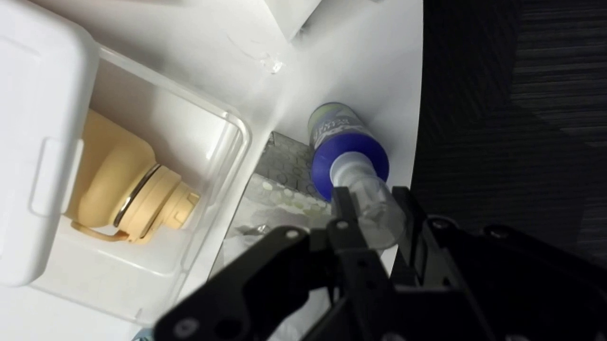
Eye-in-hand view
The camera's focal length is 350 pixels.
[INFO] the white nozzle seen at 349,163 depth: 20 cm
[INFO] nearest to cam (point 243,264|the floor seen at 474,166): Point 243,264
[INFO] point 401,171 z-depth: 38 cm
